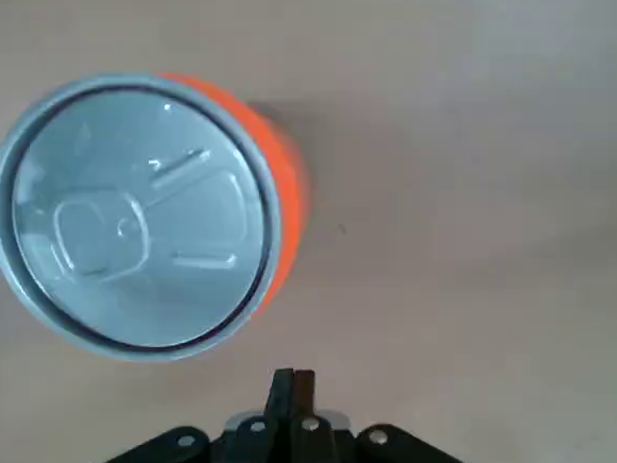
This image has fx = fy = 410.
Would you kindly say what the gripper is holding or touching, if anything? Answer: The gripper doesn't appear to be holding or touching anything.
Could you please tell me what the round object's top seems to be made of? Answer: Shiny, translucent plastic
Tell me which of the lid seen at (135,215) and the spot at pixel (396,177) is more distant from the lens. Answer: spot at pixel (396,177)
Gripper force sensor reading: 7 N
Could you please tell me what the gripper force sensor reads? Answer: The gripper force sensor reads 7 N.
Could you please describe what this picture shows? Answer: A round orange container with a shiny grey lid stands on a plain beige surface, with a black gripper visible at the bottom edge.
